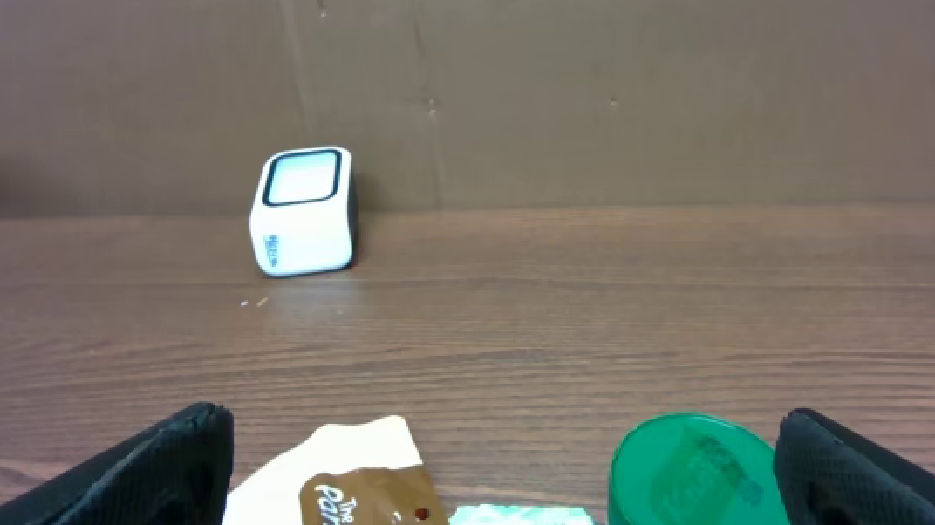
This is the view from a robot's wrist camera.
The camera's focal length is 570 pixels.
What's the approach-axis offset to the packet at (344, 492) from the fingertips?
About 119 millimetres, forward only.

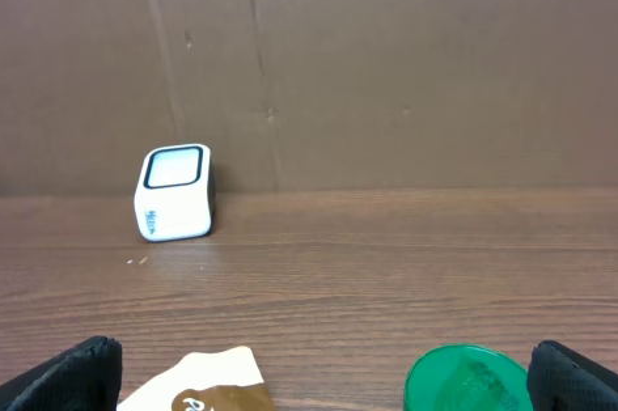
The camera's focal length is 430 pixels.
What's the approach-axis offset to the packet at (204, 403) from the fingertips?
About 119 millimetres, forward only.

